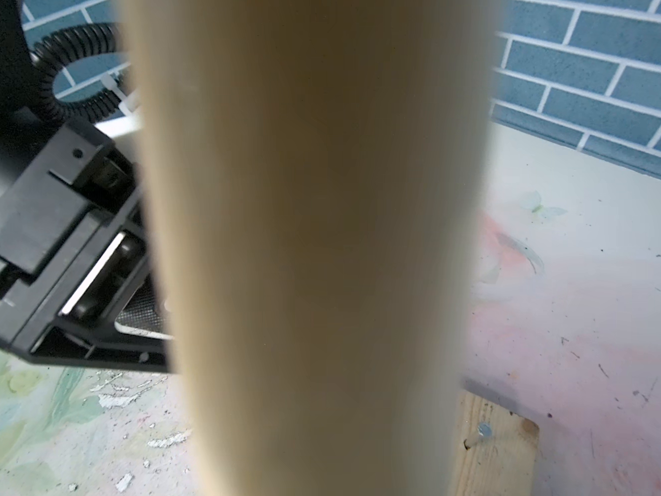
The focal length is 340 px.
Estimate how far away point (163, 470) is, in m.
0.264
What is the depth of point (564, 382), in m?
0.269
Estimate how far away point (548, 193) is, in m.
0.390
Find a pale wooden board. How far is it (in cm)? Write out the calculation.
Pixel: (489, 489)
Endpoints: (453, 459), (532, 468)
Size in pixels = sqrt((532 - 453)^2 + (468 - 459)^2) = 80 px
Real size ≈ 4.7 cm
Depth = focal length * real size / size in pixels = 340 * 4.7 / 80 = 20.0 cm
